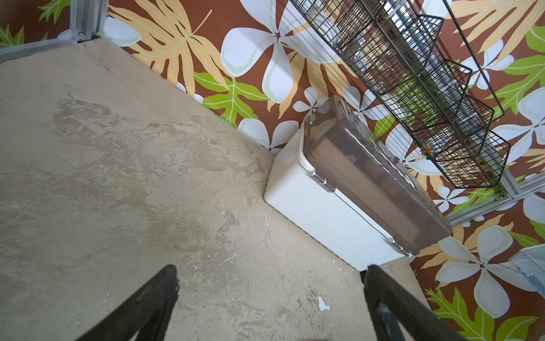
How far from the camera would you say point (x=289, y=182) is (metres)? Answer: 0.357 metres.
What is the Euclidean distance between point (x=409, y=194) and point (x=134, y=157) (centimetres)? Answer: 45.5 centimetres.
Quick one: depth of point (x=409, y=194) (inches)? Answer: 13.3 inches.
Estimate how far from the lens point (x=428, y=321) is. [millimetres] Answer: 62 millimetres.
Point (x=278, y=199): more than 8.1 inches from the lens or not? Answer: Yes.
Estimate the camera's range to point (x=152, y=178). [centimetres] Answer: 28.3 centimetres.
